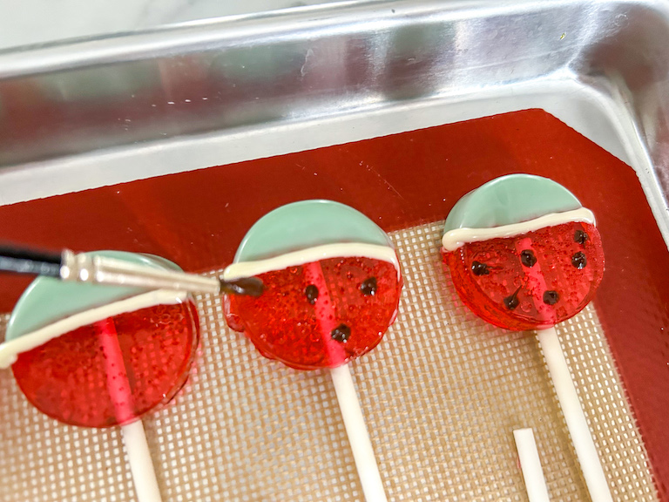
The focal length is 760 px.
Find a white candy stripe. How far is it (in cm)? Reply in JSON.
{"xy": [310, 258], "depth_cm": 20.5}
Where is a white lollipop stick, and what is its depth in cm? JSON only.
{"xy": [140, 463], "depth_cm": 19.7}
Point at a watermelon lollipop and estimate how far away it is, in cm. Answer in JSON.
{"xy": [316, 284], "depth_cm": 20.6}
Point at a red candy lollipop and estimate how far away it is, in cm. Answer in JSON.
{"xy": [530, 276], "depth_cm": 21.2}
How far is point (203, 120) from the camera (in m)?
0.24
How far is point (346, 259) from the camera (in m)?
0.21
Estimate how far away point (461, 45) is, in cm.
24.0
